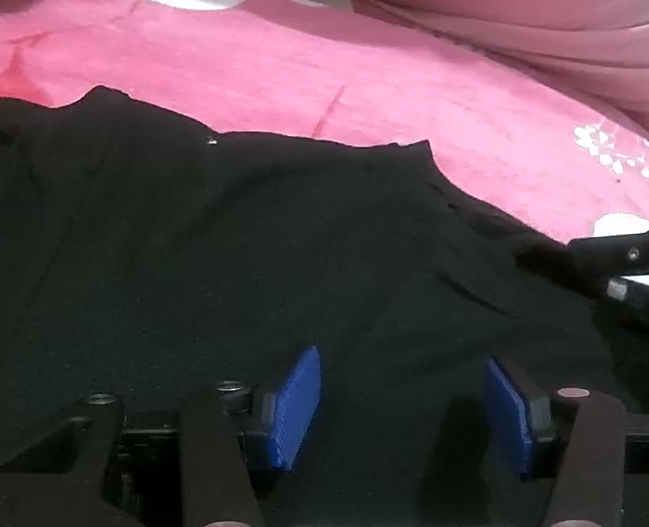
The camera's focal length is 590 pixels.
closest to cam between the point at 488,295 and the point at 493,134?
Answer:
I'd say the point at 488,295.
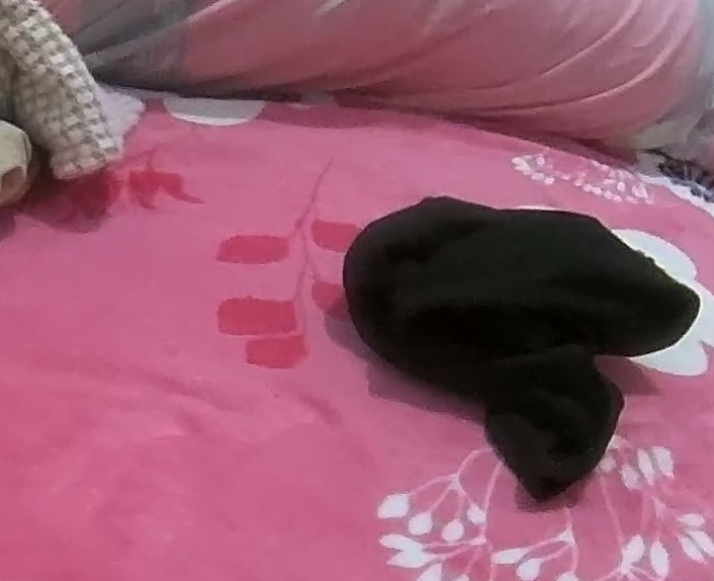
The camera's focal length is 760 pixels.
closest to cam between the point at 420,504 and the point at 434,166?
Answer:
I'd say the point at 420,504.
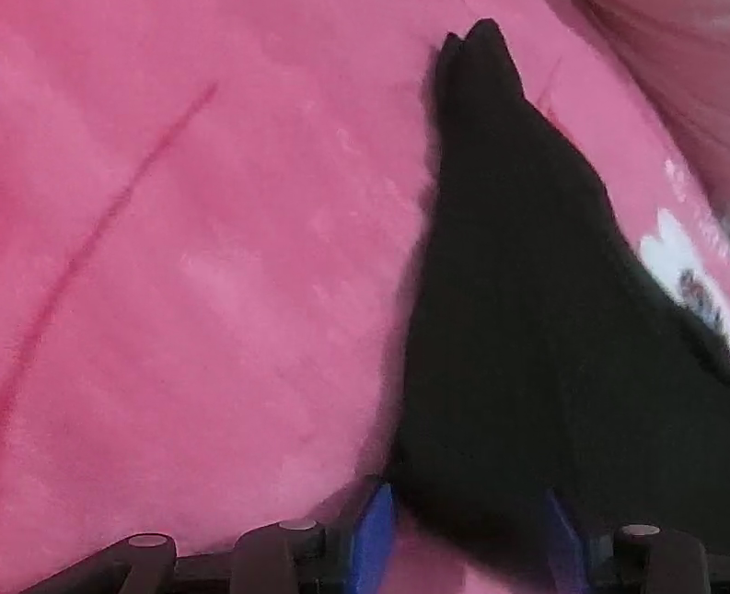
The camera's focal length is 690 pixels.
closest to cam between the point at 394,413 and the point at 497,352?
Answer:
I'd say the point at 394,413.
